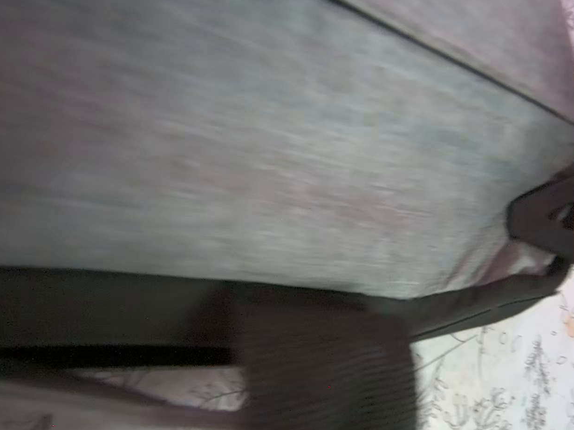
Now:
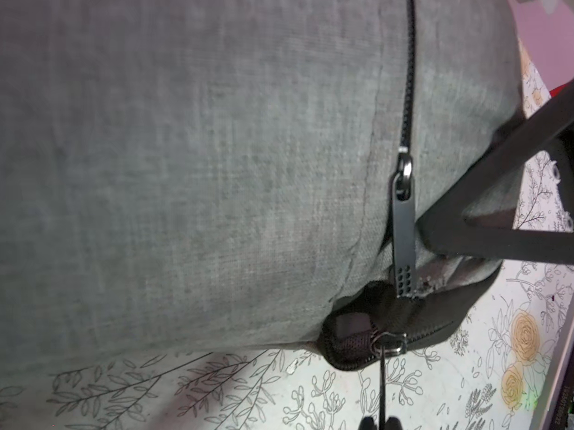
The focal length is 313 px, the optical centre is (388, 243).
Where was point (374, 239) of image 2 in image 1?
moved
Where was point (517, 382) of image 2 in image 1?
out of view
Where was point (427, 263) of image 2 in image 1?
moved
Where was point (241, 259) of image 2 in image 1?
moved
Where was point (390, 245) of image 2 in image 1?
moved
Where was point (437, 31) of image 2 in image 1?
moved
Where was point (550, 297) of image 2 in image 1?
out of view
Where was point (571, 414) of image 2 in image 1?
out of view
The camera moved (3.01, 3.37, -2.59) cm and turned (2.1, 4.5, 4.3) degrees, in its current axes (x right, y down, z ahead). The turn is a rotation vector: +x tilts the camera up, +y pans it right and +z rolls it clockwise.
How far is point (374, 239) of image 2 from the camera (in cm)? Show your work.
In image 1: it moved, so can't triangulate
Depth by eye: about 9.5 cm
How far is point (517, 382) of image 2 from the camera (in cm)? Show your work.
In image 1: out of view, so can't triangulate
Depth by eye: about 23.0 cm
